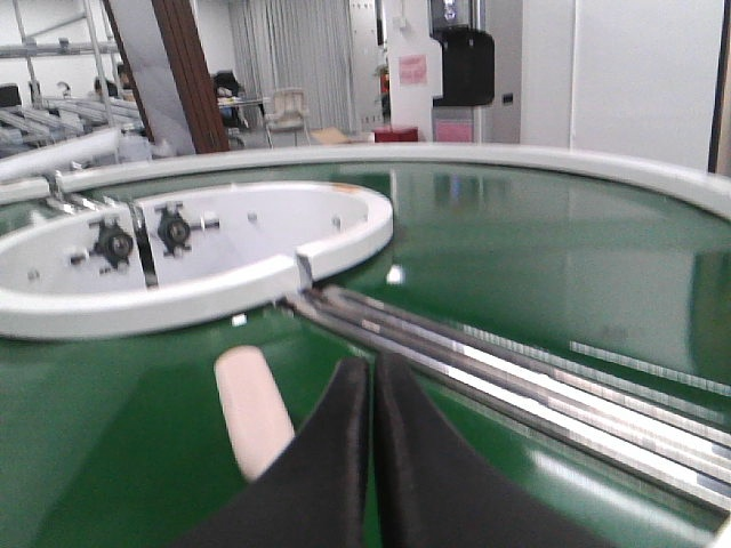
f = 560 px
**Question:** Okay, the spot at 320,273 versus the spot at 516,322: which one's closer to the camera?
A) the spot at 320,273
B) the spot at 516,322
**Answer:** B

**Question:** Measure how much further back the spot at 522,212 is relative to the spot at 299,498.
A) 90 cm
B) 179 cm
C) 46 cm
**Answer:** A

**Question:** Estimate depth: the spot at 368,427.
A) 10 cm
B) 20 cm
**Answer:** A

